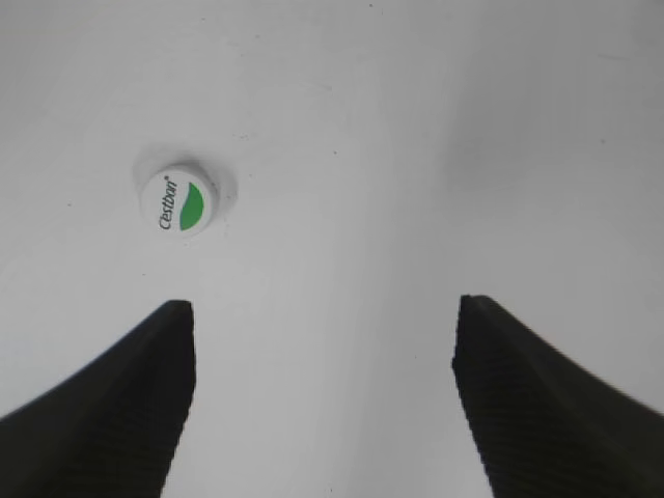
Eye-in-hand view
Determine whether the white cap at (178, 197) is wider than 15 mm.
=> Yep
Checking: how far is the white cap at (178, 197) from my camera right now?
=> 215 mm
